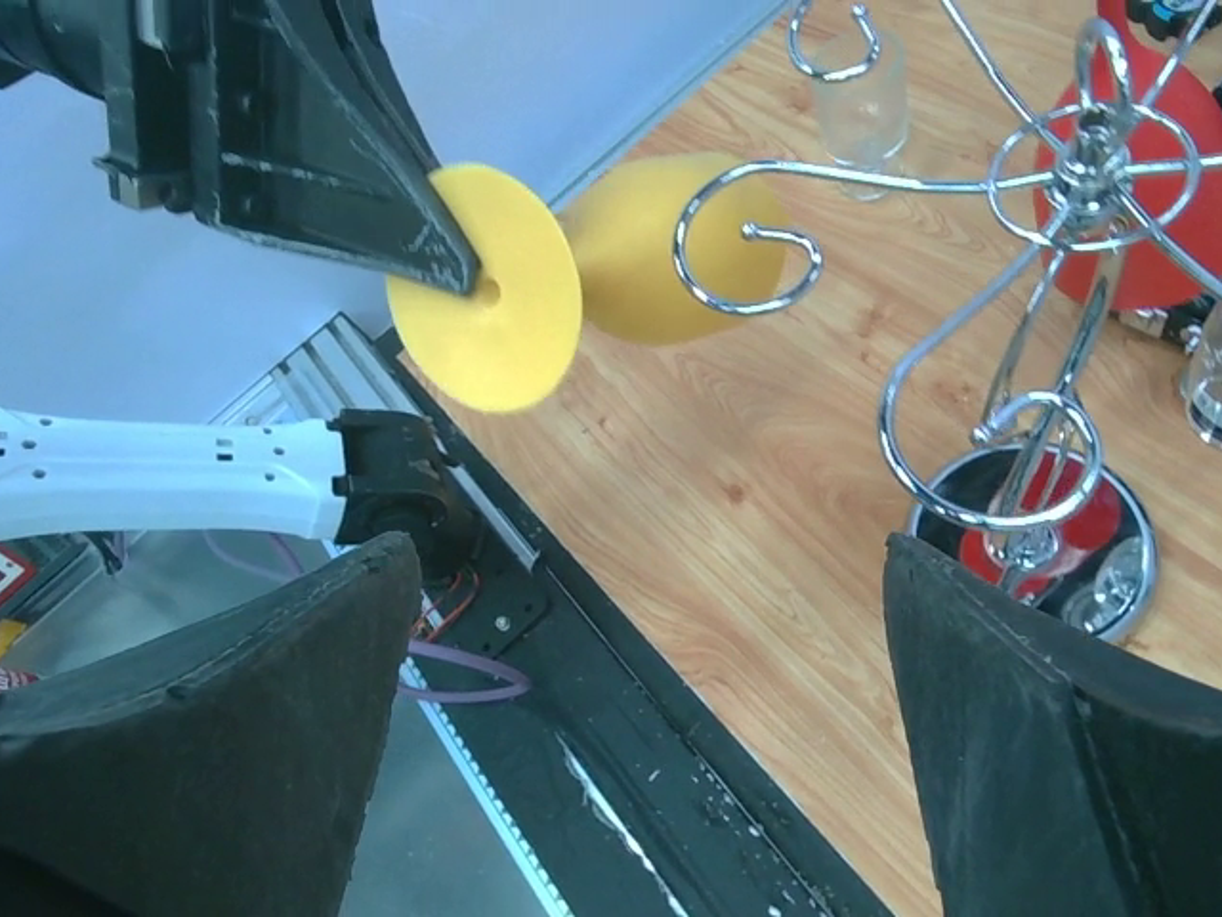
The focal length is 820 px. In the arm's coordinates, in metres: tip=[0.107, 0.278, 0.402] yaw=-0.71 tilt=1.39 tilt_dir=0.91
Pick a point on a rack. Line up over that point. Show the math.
Rack: pixel (1037, 440)
Spot straight below the gripper: (861, 792)
Offset right in the image ≈ 0.109 m
Offset up in the image ≈ 0.126 m
Image right, in the arm's axes = (cos(yaw), sin(yaw)) = (cos(-0.71), sin(-0.71)) = (0.758, -0.652)
Image up, in the arm's axes = (-sin(yaw), cos(yaw)) = (0.652, 0.758)
Move = offset right × image right + offset up × image up = 0.109 × (0.758, -0.652) + 0.126 × (0.652, 0.758) = (0.165, 0.024) m
Goal = tip + move = (0.107, 0.278) + (0.165, 0.024) = (0.272, 0.302) m
Length of the move = √(0.165² + 0.024²) = 0.167 m
Lined up before the move (within 0.02 m)? 0.167 ≥ 0.02, so no
